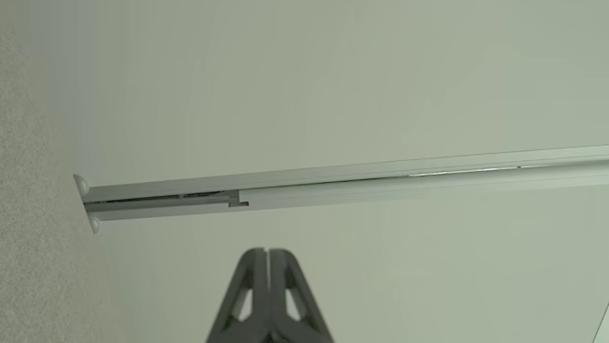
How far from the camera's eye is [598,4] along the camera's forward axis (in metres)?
0.720

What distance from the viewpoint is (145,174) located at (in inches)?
29.01

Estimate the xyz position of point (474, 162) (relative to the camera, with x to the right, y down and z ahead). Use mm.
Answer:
(290, -13, 793)

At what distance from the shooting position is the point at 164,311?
851mm

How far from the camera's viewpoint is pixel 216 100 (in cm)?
70.5

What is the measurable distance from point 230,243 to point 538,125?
1.886 feet

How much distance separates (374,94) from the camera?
0.735 meters

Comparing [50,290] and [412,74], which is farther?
[412,74]

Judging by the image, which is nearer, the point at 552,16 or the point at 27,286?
the point at 27,286

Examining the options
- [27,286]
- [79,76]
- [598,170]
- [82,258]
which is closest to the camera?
[27,286]

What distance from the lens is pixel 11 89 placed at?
294 mm

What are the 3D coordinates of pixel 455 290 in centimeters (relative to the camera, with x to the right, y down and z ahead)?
(30.2, 24.1, 89.2)

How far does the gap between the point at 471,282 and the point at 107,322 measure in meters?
0.724

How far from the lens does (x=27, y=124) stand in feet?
1.009

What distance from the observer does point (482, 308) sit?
36.14 inches

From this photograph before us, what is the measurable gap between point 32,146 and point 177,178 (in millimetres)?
439

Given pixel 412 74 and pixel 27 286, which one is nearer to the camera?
pixel 27 286

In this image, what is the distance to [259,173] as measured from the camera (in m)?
0.763

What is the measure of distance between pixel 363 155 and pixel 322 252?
0.200 m

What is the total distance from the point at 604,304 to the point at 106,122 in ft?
3.463

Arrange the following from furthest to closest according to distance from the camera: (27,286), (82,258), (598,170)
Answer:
1. (598,170)
2. (82,258)
3. (27,286)

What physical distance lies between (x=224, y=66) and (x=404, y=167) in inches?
13.63

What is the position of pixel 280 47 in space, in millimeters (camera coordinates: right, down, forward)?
(-39, -182, 687)
